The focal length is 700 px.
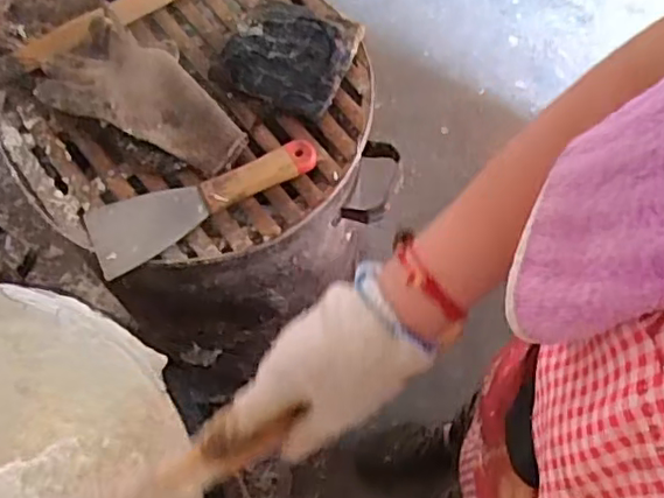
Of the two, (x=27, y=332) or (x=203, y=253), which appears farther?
(x=203, y=253)

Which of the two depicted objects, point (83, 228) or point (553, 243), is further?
point (83, 228)

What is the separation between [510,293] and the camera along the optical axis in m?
0.301

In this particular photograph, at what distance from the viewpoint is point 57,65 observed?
0.691 meters

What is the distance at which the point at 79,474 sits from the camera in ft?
1.552

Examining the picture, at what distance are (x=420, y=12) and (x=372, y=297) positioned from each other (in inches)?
62.81

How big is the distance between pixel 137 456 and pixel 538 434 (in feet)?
0.914

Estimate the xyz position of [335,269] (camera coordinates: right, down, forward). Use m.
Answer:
(0.005, 0.028, 0.950)

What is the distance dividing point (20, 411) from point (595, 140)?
0.416 meters

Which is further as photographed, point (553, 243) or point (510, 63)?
point (510, 63)

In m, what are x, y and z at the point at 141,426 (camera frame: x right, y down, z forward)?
(-0.131, 0.122, 0.493)

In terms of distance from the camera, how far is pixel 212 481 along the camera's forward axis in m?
0.467

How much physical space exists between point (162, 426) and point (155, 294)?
1.001ft

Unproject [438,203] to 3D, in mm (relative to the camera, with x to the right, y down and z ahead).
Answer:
(250, -107, 1623)

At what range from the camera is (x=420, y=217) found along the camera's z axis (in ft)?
5.260

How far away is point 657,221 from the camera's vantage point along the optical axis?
0.223 m

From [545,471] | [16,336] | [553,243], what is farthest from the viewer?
[16,336]

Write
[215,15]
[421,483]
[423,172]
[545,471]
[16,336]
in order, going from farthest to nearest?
[423,172]
[421,483]
[215,15]
[16,336]
[545,471]

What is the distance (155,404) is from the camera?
1.647ft

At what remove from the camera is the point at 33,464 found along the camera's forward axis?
47.7 centimetres

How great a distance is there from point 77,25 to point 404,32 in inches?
46.28

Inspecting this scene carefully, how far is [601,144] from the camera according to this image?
260 mm

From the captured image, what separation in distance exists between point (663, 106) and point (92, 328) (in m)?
0.427
